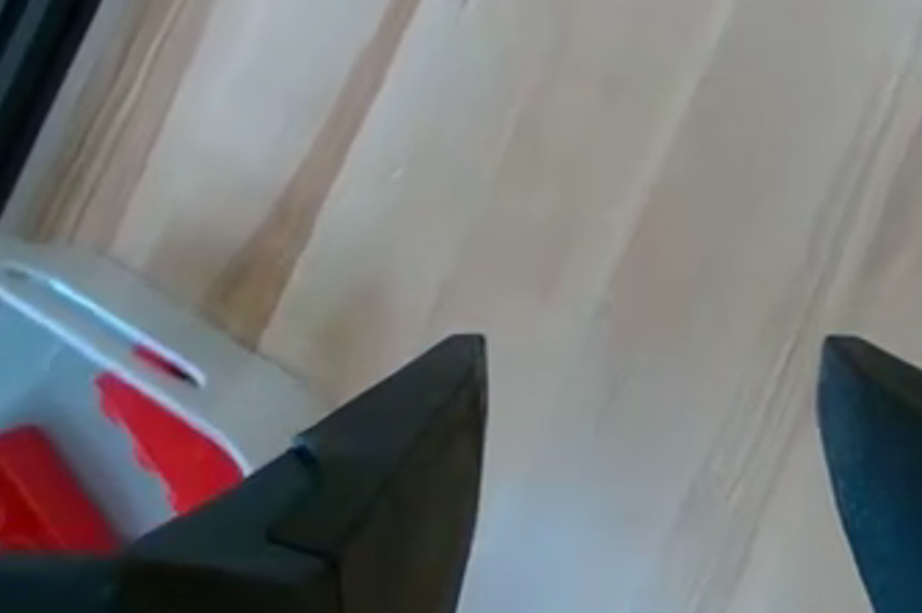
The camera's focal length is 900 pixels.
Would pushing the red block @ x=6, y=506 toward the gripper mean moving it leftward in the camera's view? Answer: no
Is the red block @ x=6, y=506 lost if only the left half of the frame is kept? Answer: no
